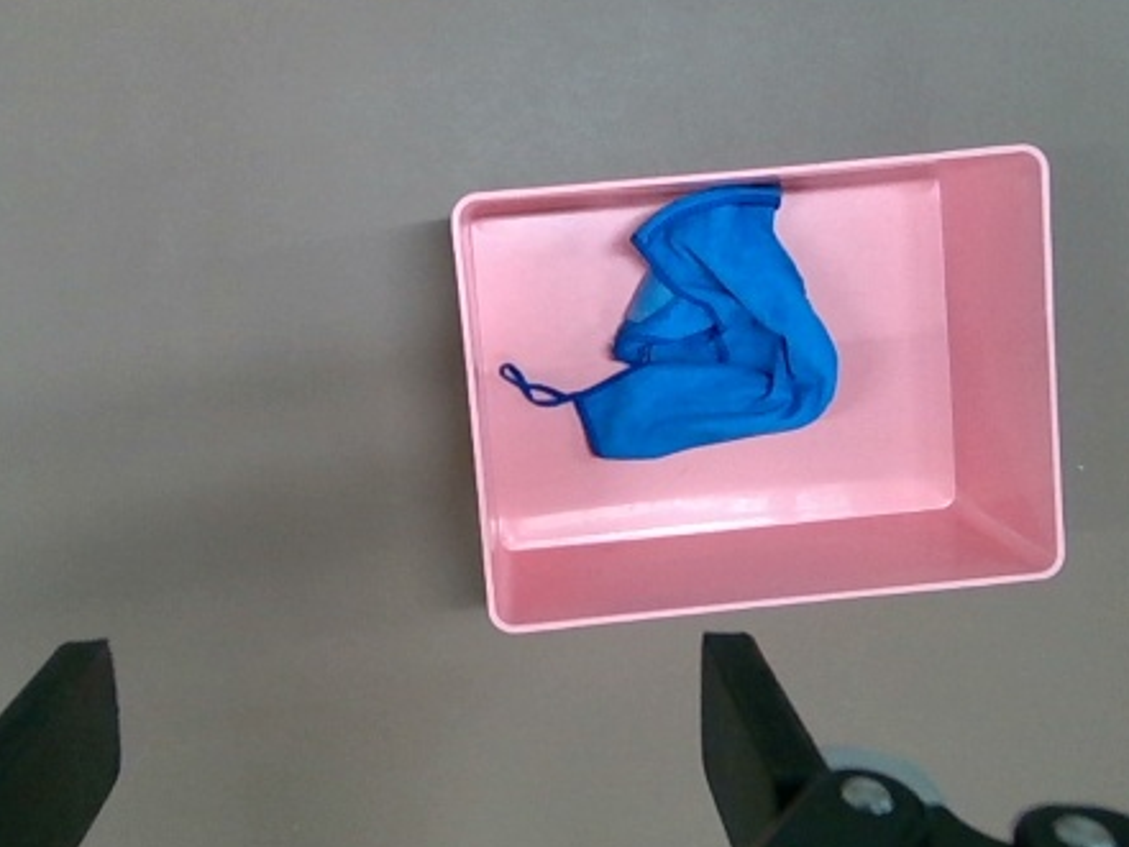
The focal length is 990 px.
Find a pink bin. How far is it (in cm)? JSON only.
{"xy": [920, 487], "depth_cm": 64.4}
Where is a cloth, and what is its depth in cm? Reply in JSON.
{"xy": [728, 351], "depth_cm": 60.9}
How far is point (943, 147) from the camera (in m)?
0.624
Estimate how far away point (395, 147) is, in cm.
61.8
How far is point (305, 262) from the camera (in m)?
0.623
